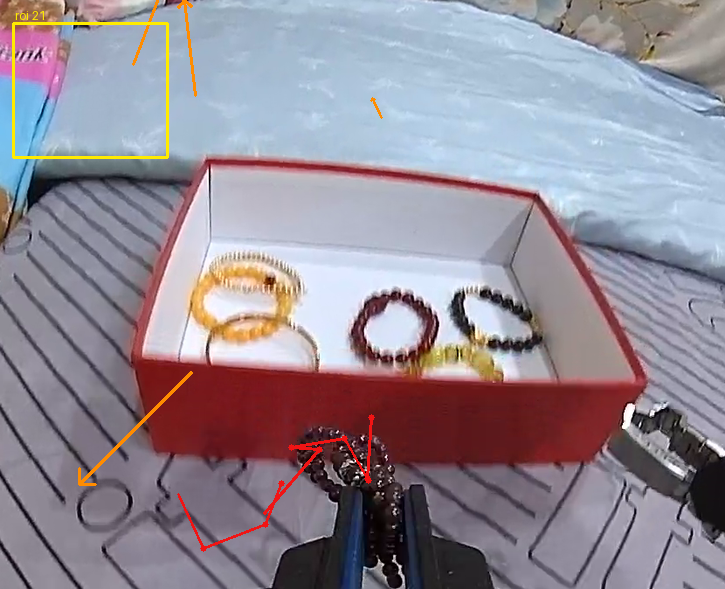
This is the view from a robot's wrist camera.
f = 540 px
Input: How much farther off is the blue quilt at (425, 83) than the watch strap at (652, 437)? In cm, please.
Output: 49.1 centimetres
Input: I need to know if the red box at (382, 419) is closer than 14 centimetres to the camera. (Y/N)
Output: N
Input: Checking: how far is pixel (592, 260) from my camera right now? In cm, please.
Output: 42.5 centimetres
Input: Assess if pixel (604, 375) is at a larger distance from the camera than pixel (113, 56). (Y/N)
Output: N
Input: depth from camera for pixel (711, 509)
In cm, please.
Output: 11.2 centimetres
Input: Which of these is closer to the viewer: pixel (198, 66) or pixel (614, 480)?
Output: pixel (614, 480)
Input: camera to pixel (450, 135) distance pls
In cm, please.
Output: 49.6 centimetres
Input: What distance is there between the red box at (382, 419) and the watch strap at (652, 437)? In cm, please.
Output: 11.5 centimetres
